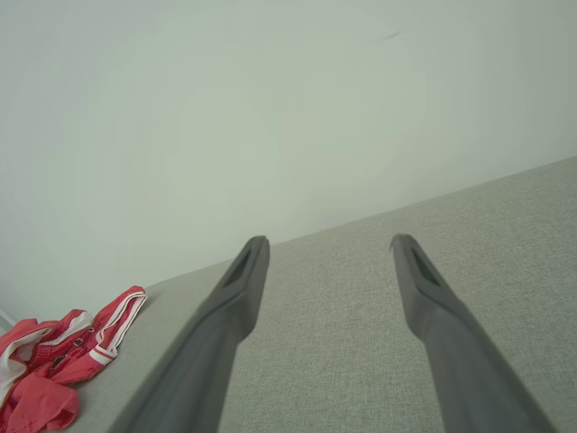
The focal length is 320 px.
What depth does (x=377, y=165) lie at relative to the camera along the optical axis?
0.57 meters

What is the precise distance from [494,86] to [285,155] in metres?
0.37

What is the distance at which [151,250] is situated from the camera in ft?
2.62

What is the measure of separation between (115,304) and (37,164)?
1.463 ft

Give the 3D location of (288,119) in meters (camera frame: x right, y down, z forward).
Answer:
(0.002, -0.173, 0.570)

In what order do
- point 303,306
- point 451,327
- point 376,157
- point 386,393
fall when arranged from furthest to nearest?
point 376,157 → point 303,306 → point 386,393 → point 451,327

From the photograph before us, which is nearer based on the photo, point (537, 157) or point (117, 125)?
point (537, 157)

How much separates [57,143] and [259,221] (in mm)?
466

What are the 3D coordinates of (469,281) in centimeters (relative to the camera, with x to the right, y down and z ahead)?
(16.0, 5.7, 26.2)

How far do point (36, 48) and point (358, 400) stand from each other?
800mm

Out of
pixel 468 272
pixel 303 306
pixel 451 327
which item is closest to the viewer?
pixel 451 327

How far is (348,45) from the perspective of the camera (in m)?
0.49

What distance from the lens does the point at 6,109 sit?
703mm

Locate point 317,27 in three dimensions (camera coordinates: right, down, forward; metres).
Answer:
(0.047, -0.297, 0.491)

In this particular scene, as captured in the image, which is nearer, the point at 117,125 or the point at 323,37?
the point at 323,37

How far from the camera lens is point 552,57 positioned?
0.42 m

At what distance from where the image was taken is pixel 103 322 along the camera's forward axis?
51.8 centimetres

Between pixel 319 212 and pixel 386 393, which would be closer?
pixel 386 393

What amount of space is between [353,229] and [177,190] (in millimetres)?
422

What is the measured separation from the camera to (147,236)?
778 millimetres

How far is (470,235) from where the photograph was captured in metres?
0.31

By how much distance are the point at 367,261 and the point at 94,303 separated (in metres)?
0.90

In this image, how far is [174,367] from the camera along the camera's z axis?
6.6cm
